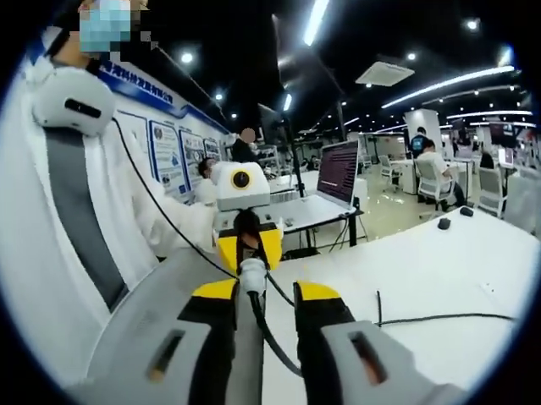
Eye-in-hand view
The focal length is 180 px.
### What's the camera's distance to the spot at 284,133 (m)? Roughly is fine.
Looks like 1.7 m.

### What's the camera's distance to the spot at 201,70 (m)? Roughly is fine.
Looks like 2.4 m.

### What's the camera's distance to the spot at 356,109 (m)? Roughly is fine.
Looks like 4.9 m.

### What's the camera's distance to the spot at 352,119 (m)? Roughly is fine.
Looks like 5.0 m.

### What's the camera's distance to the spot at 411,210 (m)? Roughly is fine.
Looks like 2.5 m.

